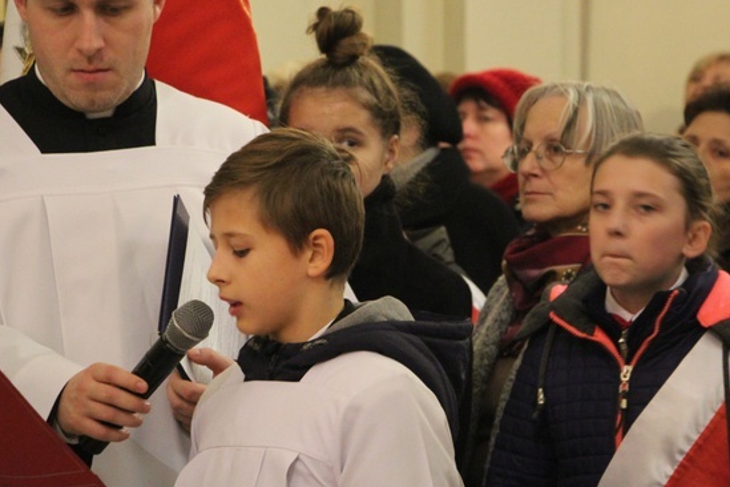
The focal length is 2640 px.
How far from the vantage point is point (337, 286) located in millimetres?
4731

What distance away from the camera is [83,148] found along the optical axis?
17.8ft

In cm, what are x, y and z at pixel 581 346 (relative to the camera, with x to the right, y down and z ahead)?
(48, 23, 587)

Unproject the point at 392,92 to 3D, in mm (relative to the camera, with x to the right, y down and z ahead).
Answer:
(75, -408, 7144)

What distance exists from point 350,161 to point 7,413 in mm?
2212

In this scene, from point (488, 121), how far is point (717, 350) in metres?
5.42

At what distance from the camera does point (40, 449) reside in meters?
3.72

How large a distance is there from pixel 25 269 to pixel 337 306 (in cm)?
80

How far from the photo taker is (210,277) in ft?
14.8

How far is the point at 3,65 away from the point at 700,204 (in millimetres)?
1805

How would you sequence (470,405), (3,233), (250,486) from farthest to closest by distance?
1. (470,405)
2. (3,233)
3. (250,486)

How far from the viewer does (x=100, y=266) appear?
5.29 meters

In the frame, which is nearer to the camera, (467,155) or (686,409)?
(686,409)

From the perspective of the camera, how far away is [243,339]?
226 inches

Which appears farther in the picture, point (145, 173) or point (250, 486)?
point (145, 173)

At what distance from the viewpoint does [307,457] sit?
4.36 m

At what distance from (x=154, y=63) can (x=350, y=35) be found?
2.56 ft

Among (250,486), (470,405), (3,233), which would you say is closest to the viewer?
(250,486)

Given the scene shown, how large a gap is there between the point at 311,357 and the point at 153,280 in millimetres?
971

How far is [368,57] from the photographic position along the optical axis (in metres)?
7.36

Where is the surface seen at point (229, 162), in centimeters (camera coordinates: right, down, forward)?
(-24, -14, 466)

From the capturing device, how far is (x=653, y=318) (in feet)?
18.6

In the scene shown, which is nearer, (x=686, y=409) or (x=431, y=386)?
(x=431, y=386)
